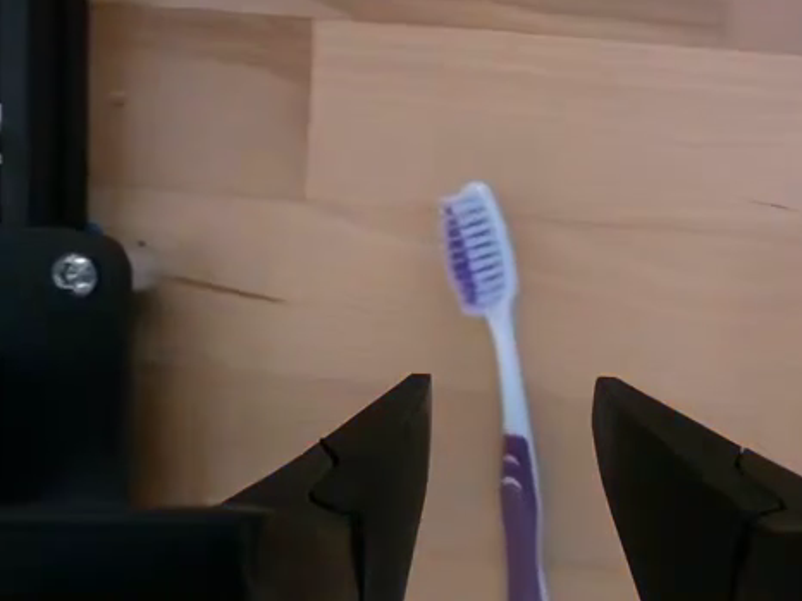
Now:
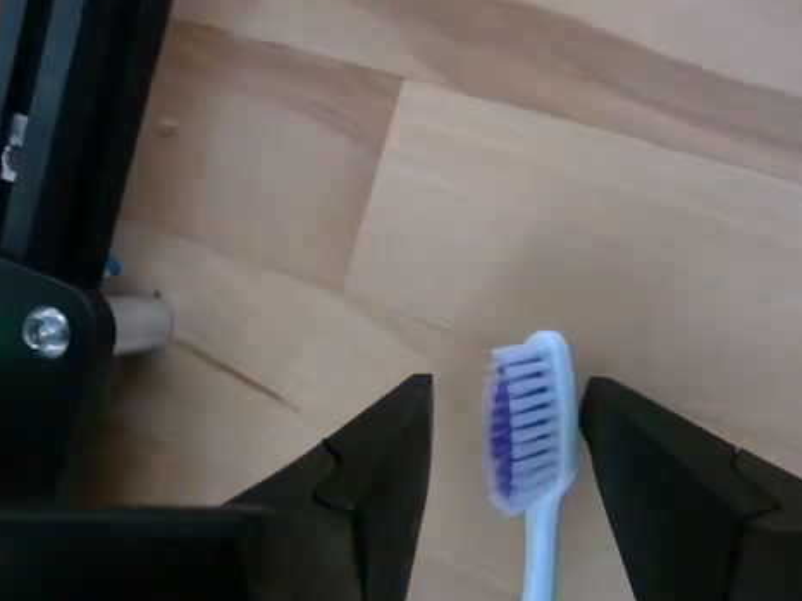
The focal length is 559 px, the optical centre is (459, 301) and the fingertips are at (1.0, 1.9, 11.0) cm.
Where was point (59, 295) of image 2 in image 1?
[78, 242]
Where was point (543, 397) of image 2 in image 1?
[482, 227]
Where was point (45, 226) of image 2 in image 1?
[38, 195]
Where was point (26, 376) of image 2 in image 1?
[63, 317]
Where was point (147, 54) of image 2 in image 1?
[79, 36]
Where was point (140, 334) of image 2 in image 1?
[141, 276]
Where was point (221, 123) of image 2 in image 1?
[162, 85]
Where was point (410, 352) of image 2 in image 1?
[374, 232]
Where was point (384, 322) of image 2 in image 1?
[346, 215]
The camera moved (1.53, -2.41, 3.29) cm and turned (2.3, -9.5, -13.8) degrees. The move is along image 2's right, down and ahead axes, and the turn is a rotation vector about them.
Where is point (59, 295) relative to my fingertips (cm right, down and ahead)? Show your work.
Match in image 1: (78, 242)
Lens distortion: small
With the camera's turn undone = (78, 242) rotated by (-2.3, 9.5, 13.8) degrees = (221, 198)
Shift in x = 221 - 59 = 162 px
Pixels from centre = 221 - 459 = -238 px
Depth = (focal length * move right - pixels from centre * move ahead) / shift = (559 * 1.53 - (-238) * 3.29) / 162 = (855.27 - (-783.02)) / 162 = 1638.29 / 162 = 10.1 cm
Right of the camera = (x - centre x) * depth / focal length = (59 - 459) * 10.1 / 559 = -7.2 cm
Down from the camera = (y - centre y) * depth / focal length = (295 - 301) * 10.1 / 559 = -0.1 cm
From the fingertips = (right, down, depth) - fingertips = (-7.2, -0.1, 10.1) - (1.0, 1.9, 11.0) = (-8.2, -2.0, -0.9) cm
If I closed now, would that point be between the fingertips? no
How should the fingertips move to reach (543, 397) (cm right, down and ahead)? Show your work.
Match in image 1: (482, 227)
Lens distortion: small
With the camera's turn undone = (482, 227) rotated by (-2.3, 9.5, 13.8) degrees = (590, 267)
Shift in y = 267 - 397 = -130 px
Pixels from centre = 267 - 301 = -34 px
Depth = (focal length * move down - pixels from centre * move ahead) / shift = (559 * (-2.41) - (-34) * 3.29) / (-130) = (-1347.19 - (-111.86)) / (-130) = -1235.33 / (-130) = 9.5 cm
Right of the camera = (x - centre x) * depth / focal length = (543 - 459) * 9.5 / 559 = 1.4 cm
Down from the camera = (y - centre y) * depth / focal length = (397 - 301) * 9.5 / 559 = 1.6 cm
From the fingertips = (right, down, depth) - fingertips = (1.4, 1.6, 9.5) - (1.0, 1.9, 11.0) = (0.4, -0.3, -1.5) cm
If I closed now, would that point be between the fingertips? yes
